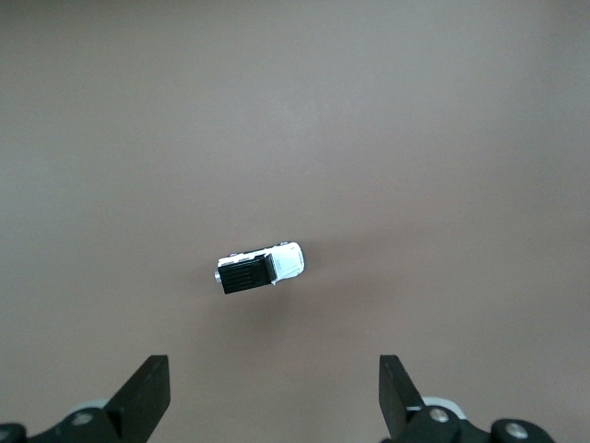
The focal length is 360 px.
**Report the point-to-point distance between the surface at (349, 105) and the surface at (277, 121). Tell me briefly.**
The distance is about 11.0 cm.

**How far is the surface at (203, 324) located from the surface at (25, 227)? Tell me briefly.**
About 31.4 cm, straight-line.

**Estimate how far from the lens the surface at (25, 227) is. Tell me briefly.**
I'd say 55.0 cm.

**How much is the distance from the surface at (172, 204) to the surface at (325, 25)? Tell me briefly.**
Around 34.6 cm, point to point.

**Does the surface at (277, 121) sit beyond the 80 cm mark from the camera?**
nope

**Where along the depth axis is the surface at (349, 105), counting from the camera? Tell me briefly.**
I'd estimate 52.5 cm.

